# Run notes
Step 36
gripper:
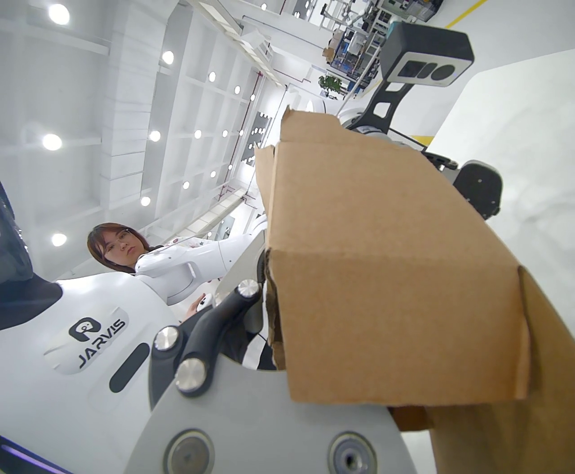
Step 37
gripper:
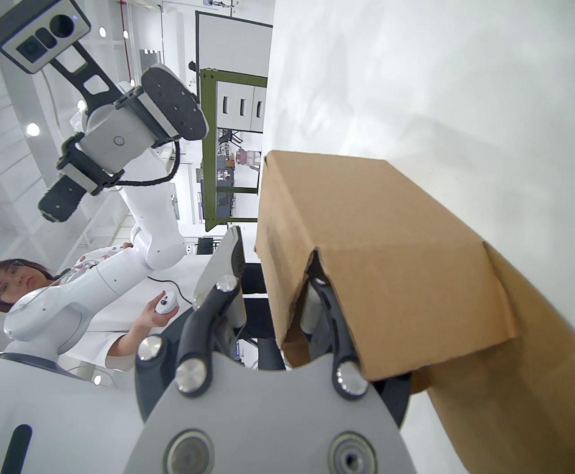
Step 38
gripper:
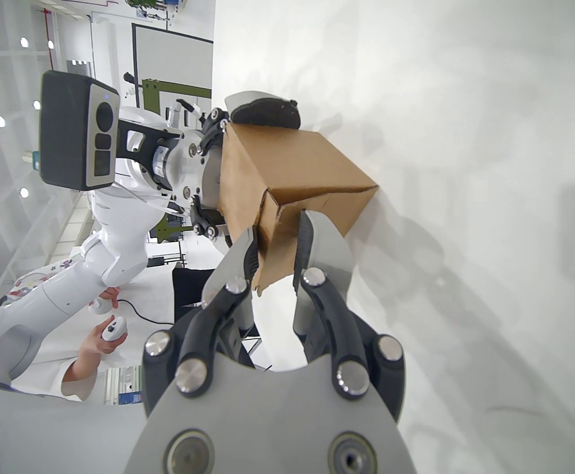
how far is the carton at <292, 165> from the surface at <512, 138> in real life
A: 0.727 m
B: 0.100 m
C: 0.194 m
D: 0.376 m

B

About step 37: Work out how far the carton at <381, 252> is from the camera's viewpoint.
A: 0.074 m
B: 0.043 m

A

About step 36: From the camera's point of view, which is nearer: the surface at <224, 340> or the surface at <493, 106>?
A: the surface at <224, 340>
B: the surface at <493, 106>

A

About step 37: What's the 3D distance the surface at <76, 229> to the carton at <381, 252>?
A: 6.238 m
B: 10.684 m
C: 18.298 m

A

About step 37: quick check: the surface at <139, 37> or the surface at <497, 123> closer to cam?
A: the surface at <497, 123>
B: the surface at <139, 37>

A

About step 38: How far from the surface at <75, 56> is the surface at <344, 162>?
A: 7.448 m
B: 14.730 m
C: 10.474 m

A

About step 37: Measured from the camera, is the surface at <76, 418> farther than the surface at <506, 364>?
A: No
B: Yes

B

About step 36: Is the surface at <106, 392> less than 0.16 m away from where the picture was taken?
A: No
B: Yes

A

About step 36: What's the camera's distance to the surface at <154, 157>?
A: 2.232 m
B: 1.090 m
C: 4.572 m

C

